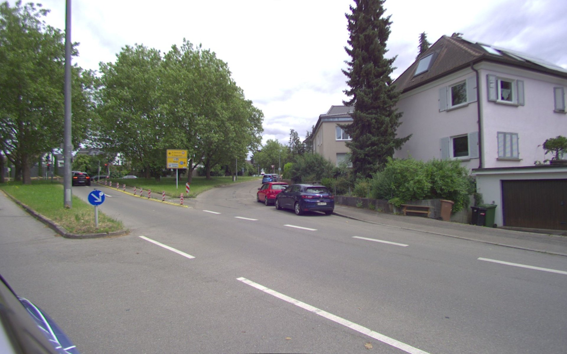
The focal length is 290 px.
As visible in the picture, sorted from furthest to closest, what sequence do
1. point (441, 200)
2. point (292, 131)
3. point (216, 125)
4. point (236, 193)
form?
point (292, 131) > point (216, 125) > point (236, 193) > point (441, 200)

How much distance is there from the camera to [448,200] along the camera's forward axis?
42.9 ft

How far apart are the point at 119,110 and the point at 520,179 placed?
39.1 meters

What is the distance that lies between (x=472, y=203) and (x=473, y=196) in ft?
1.14

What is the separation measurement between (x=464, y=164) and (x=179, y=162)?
82.6ft

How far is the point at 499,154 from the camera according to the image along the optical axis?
1490 cm

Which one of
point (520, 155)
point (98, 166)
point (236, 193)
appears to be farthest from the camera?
point (98, 166)

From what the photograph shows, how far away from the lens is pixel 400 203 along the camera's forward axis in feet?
42.7

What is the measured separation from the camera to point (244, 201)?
74.3 feet

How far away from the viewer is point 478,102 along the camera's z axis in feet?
48.3

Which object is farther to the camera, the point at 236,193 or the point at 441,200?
the point at 236,193

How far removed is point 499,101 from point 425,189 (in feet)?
22.2

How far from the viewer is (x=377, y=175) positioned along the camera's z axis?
48.5ft

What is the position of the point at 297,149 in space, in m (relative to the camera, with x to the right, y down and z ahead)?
(3.07, -4.20, 48.26)

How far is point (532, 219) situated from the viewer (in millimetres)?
12830

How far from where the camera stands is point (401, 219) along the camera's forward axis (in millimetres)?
11772

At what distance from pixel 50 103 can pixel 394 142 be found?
31.0m

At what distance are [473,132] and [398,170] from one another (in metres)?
4.95

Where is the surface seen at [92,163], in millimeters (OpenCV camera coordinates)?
(-48427, -3061, 76640)

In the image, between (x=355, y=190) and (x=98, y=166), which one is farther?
(x=98, y=166)

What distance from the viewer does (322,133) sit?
31.6 meters

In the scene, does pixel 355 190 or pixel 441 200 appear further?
pixel 355 190

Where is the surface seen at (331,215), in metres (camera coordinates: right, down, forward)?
(2.54, 1.84, 14.25)
